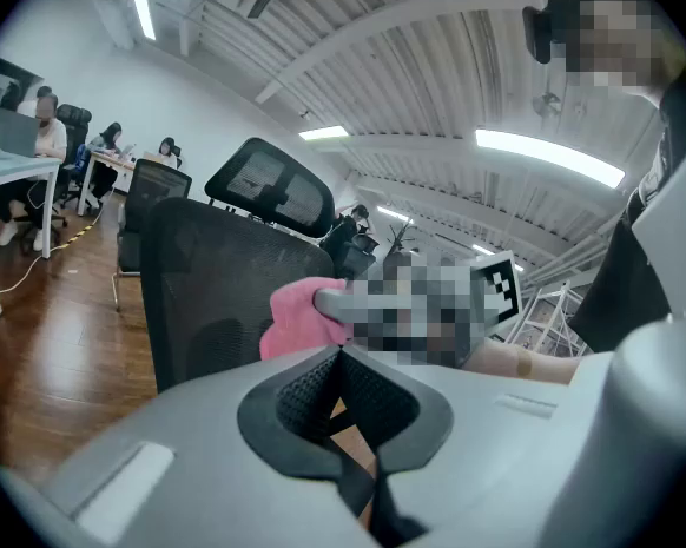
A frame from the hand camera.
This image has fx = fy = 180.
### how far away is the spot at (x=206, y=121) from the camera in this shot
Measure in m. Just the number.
1.97

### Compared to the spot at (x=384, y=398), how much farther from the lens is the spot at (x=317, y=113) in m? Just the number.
2.41

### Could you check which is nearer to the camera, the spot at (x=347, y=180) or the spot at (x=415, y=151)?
spot at (x=415, y=151)

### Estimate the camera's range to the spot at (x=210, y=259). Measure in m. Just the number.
0.31

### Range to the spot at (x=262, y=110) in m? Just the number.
2.45

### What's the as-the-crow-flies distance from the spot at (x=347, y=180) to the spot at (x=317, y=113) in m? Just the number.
2.20

